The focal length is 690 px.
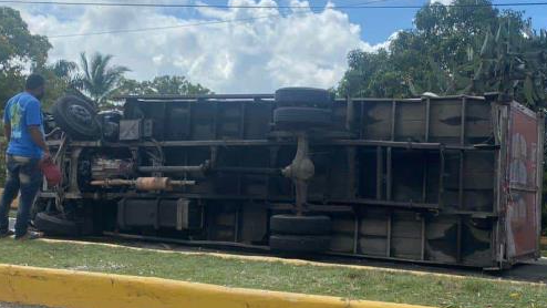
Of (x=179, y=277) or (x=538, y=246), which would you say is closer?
(x=179, y=277)

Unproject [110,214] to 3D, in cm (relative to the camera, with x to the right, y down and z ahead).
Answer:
(-240, 90, 1057)

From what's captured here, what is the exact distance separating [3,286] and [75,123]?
4.39 m

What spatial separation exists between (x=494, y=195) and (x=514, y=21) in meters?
14.8

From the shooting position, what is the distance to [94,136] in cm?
999

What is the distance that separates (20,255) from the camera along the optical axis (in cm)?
664

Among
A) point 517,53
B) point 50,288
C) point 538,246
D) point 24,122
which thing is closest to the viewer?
point 50,288

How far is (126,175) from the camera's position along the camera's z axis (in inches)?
390

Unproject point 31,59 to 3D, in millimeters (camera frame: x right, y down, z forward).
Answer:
(-12302, -4835, 37295)

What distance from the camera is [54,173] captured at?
7865 millimetres

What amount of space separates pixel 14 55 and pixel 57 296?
103ft

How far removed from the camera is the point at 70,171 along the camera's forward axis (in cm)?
999

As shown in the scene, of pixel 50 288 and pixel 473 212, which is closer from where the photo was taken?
pixel 50 288

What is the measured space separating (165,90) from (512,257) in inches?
1781

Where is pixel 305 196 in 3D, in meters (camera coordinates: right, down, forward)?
(0.40, 0.53, 8.57)

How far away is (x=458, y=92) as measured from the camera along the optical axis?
13.3 meters

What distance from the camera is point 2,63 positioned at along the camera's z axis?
33931mm

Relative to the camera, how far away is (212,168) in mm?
9339

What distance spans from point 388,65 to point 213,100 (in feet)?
60.7

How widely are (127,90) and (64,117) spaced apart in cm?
3633

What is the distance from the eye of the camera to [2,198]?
7839mm

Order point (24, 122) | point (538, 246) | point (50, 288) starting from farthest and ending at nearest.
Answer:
point (538, 246)
point (24, 122)
point (50, 288)
